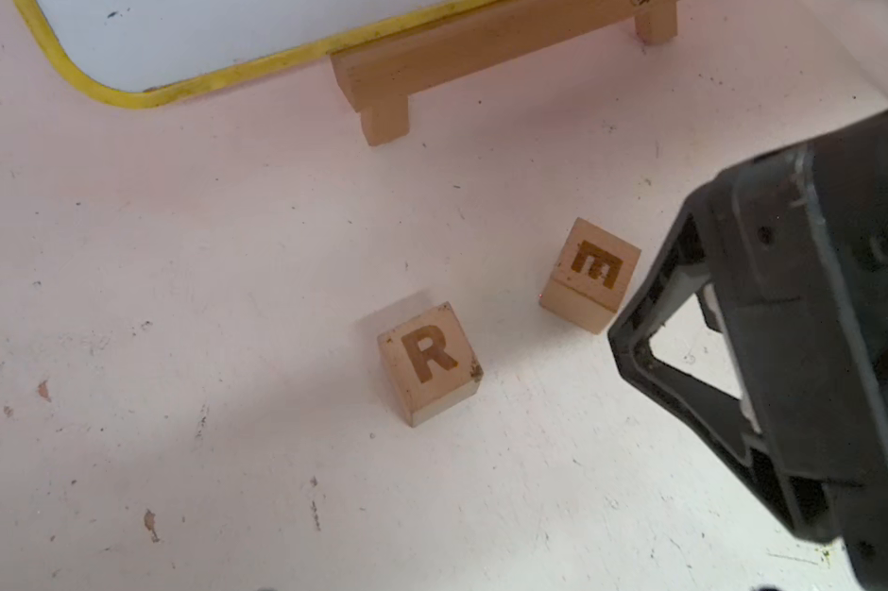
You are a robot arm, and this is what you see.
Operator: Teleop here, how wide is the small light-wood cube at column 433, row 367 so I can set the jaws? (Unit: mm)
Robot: Around 30 mm, I'd say.
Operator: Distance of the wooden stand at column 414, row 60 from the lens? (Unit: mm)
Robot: I'd estimate 242 mm.
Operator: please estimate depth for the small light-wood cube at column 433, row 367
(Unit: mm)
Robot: About 228 mm from the camera.
